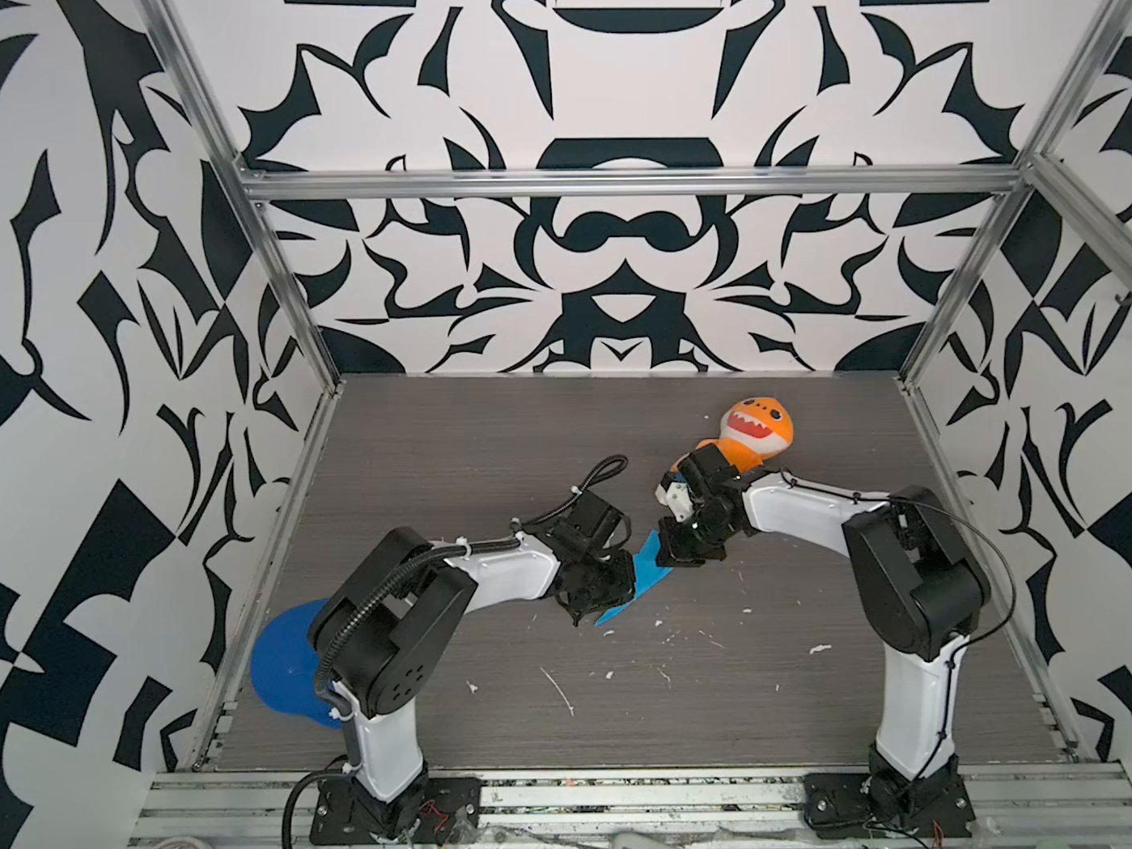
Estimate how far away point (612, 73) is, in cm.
85.3
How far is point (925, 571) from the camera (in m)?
0.551
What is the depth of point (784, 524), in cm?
68.6
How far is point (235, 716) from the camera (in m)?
0.837
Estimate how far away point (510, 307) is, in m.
1.172
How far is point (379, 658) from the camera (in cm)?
47.7
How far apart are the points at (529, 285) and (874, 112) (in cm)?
61.2
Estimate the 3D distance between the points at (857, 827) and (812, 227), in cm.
88.5
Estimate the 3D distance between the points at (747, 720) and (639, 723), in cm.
14.6
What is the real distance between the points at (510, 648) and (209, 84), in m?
0.904
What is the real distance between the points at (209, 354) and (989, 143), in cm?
121.6
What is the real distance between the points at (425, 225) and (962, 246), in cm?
93.2
